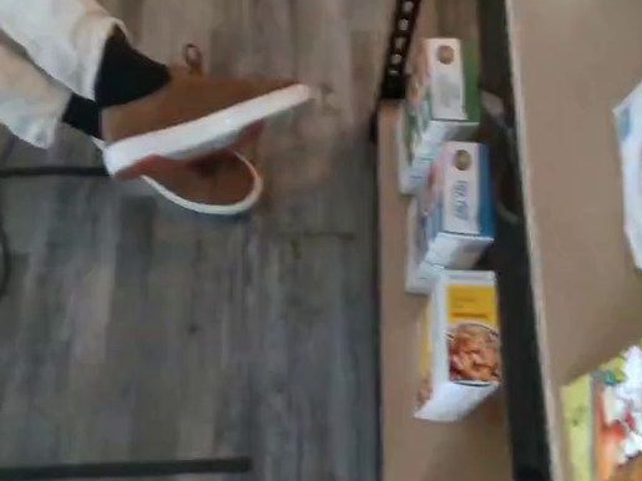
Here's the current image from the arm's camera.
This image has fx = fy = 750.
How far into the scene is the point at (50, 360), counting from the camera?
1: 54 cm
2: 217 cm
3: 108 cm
3: 108 cm
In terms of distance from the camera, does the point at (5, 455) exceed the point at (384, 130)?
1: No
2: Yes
1: No
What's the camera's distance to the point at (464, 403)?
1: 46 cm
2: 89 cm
2: 89 cm
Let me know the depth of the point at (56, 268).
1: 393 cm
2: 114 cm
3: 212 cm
2: 114 cm
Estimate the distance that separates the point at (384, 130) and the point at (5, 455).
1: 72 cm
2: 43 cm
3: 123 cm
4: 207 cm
1: 72 cm
